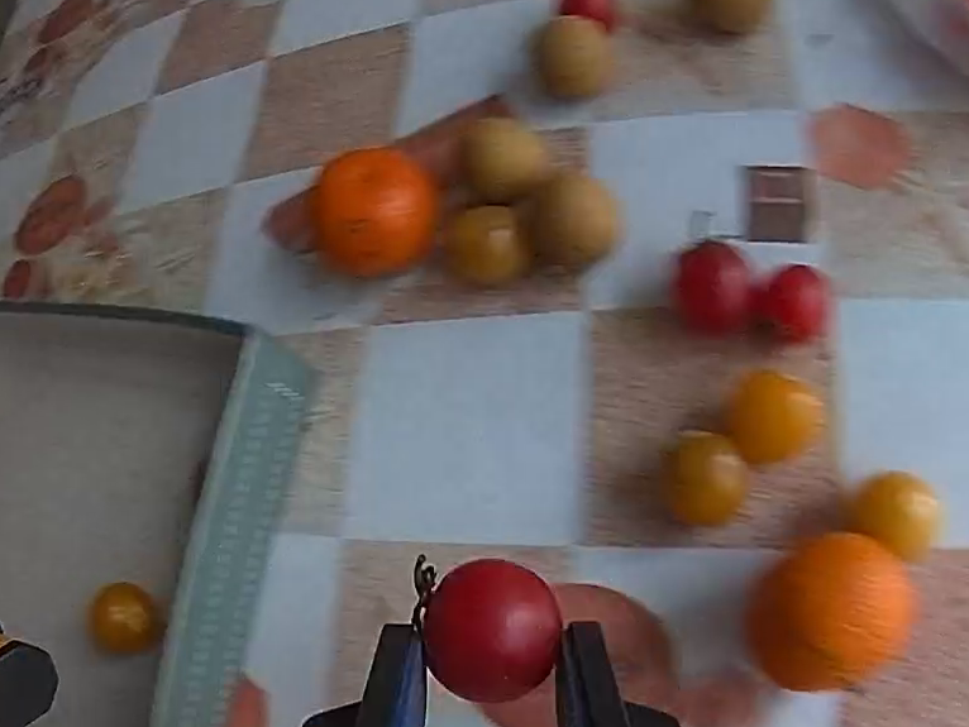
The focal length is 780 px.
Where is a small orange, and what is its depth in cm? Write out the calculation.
Location: (375, 199)
Edge pixels: (310, 211), (437, 211)
Size in pixels = 437 − 310 = 127 px
Real size ≈ 3.5 cm
Depth = focal length × real size ÷ size in pixels = 780 × 3.5 ÷ 127 = 21.5 cm
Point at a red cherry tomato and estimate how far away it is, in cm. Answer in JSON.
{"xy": [796, 296], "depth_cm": 17.0}
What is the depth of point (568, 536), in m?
0.191
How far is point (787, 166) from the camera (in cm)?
19.5
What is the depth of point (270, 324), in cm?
24.0
